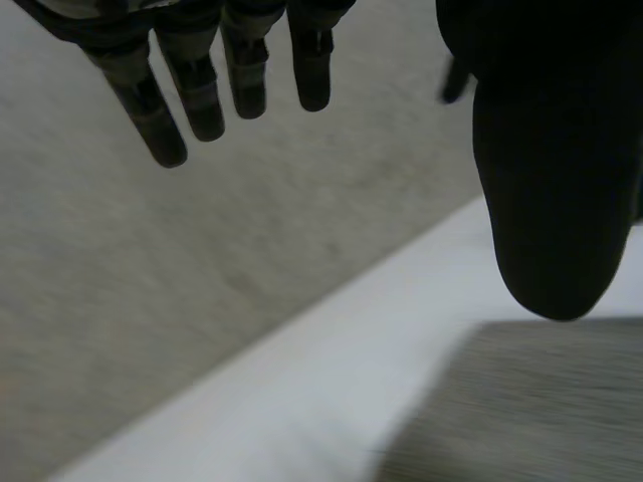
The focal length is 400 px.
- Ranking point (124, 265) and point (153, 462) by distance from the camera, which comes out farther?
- Point (124, 265).
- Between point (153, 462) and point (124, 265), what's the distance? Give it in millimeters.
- 278 mm.
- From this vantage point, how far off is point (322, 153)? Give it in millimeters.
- 736 mm.
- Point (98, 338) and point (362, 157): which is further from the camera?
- Point (362, 157).
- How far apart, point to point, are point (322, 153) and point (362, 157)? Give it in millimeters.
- 87 mm.
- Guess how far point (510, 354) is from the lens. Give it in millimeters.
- 332 mm.
